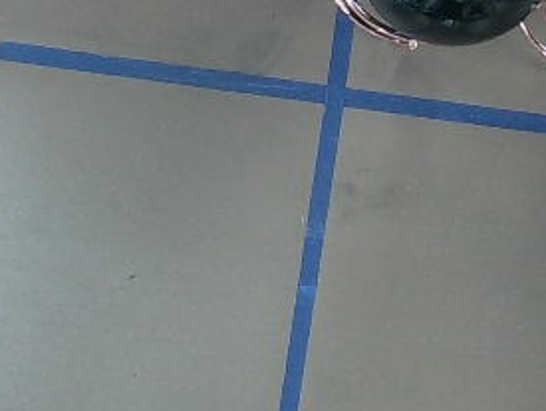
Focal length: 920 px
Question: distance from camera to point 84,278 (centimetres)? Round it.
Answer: Point 84,278 is at a depth of 50 centimetres.

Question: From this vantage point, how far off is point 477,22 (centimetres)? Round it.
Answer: Seen from the camera, point 477,22 lies at a depth of 30 centimetres.

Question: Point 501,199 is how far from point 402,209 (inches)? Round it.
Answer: A straight line from point 402,209 to point 501,199 would be 2 inches long.

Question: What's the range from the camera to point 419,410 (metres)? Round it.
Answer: The z-distance from the camera to point 419,410 is 0.50 metres.

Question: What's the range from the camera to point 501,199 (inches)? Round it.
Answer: Point 501,199 lies at roughly 19 inches from the camera.

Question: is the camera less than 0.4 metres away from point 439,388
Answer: Nope

